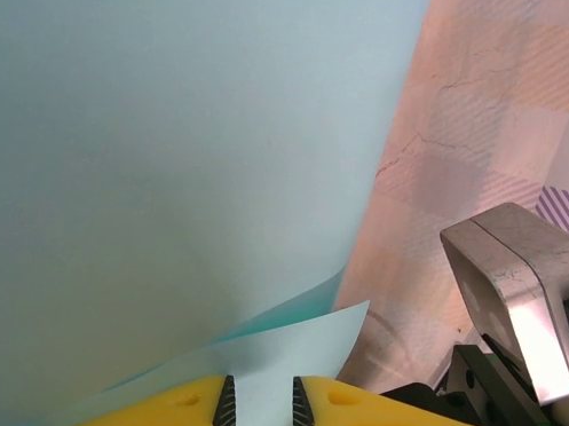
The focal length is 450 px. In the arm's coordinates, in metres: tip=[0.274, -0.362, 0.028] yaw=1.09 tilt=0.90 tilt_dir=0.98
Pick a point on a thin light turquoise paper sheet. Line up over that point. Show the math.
Thin light turquoise paper sheet: pixel (182, 111)
Going straight down, the gripper lands at: (231, 377)
Error right in the picture ≈ -0.008 m
Error up in the picture ≈ 0.060 m
Picture right, in the arm's axes = (cos(yaw), sin(yaw)) = (cos(1.09), sin(1.09)) = (0.462, 0.887)
Picture up, in the arm's axes = (-sin(yaw), cos(yaw)) = (-0.887, 0.462)
Move = error right * picture right + error up * picture up = -0.008 * (0.462, 0.887) + 0.060 * (-0.887, 0.462) = (-0.057, 0.021) m
Goal = tip + move = (0.274, -0.362) + (-0.057, 0.021) = (0.217, -0.341) m
Length of the move = sqrt((-0.057)^2 + 0.021^2) = 0.061 m
Lined up before the move (within 0.02 m)? 0.061 >= 0.02, so no
